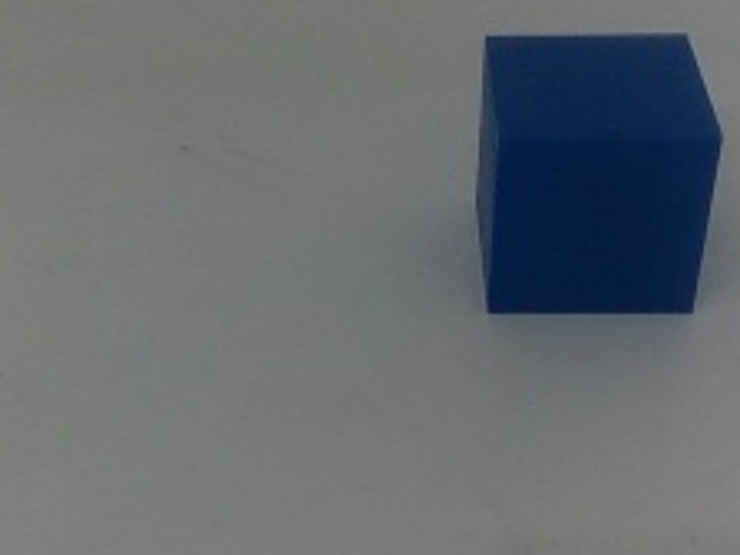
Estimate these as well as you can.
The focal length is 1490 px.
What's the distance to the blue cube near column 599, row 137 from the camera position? Around 34.1cm.
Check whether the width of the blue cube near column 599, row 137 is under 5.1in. Yes.
